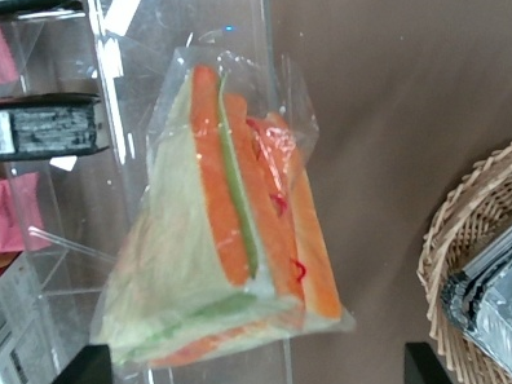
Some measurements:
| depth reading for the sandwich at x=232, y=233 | 14.9 centimetres |
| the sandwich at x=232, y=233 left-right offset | 0.9 centimetres to the left |
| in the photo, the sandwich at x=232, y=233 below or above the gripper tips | above |
